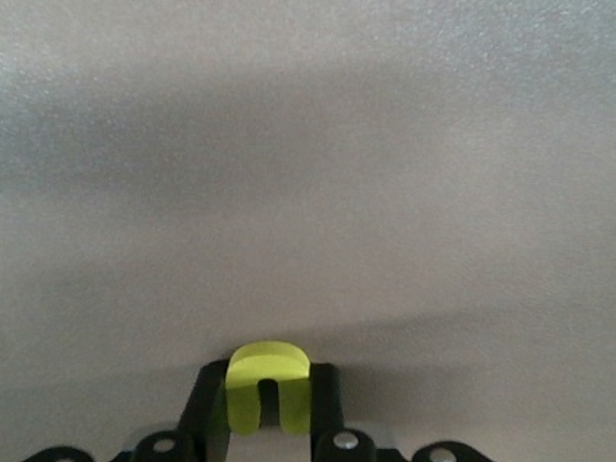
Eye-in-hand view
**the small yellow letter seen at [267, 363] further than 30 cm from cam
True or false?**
false

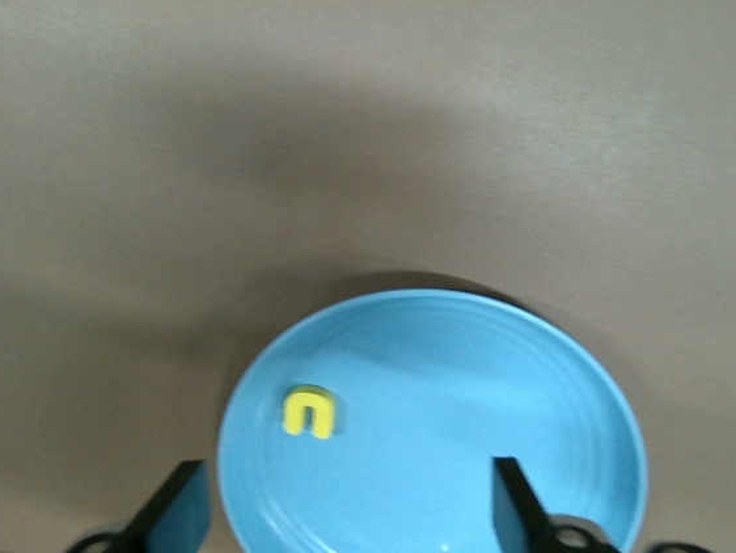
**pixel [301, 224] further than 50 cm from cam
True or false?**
false

